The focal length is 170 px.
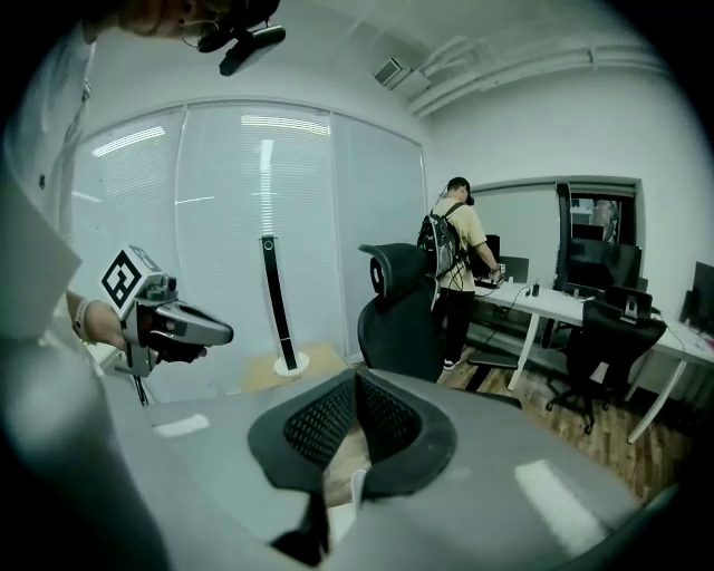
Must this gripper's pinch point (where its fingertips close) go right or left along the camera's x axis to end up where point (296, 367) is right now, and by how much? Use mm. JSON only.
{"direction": "left", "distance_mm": 401}

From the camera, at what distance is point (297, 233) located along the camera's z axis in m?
1.182

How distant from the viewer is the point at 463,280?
1199mm

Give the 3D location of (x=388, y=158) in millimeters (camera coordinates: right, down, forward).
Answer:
(322, -1305, 1456)

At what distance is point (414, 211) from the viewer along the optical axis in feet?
5.708

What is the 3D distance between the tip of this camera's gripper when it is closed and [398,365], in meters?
0.375

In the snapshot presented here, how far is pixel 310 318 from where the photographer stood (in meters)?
1.340

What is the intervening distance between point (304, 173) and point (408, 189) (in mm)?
1125

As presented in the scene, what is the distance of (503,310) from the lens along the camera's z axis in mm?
1834

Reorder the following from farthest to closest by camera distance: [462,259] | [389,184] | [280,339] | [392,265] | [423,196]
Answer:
[423,196] → [389,184] → [462,259] → [280,339] → [392,265]

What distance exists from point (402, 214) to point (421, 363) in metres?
1.540

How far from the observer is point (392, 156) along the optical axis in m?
1.470

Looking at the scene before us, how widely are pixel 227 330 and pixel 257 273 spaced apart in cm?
104.7

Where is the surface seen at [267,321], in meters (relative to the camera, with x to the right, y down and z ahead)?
(-0.669, 0.256, 1.162)

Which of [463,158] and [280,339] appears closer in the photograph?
[280,339]

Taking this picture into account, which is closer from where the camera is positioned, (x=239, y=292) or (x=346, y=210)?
(x=239, y=292)

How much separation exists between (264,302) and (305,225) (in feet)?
2.108

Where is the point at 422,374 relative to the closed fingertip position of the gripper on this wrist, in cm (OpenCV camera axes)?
(23.6, 25.2, 42.9)

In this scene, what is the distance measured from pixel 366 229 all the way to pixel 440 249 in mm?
670

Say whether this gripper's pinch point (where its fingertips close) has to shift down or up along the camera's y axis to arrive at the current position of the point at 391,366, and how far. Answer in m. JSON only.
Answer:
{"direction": "down", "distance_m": 0.142}

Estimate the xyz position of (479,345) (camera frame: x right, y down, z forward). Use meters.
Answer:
(1.410, 0.666, 1.648)

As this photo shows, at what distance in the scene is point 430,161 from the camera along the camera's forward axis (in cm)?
172.0

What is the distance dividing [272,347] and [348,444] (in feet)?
2.888

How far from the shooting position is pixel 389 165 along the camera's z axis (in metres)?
1.477

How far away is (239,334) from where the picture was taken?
106.0cm

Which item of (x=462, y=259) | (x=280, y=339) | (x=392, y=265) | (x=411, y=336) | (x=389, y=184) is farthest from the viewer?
(x=389, y=184)

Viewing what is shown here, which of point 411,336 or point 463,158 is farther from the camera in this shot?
point 463,158
